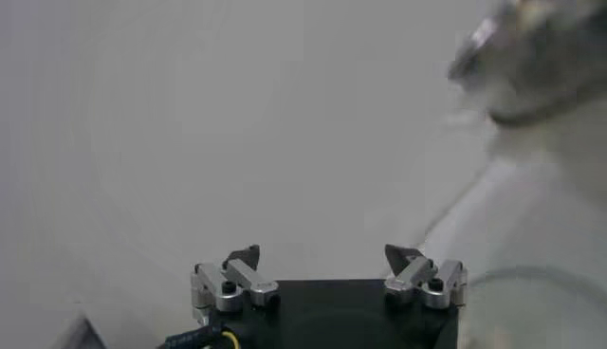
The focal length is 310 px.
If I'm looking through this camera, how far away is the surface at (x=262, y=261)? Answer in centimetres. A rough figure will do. 69 cm
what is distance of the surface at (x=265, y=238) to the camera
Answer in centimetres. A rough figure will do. 68 cm
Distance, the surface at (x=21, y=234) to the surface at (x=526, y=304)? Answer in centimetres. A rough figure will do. 98 cm
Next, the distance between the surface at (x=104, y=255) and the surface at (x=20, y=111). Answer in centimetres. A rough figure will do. 36 cm
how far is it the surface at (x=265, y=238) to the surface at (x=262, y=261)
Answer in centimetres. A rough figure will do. 5 cm
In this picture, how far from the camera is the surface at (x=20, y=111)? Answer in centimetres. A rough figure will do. 67 cm
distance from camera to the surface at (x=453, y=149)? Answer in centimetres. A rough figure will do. 63 cm
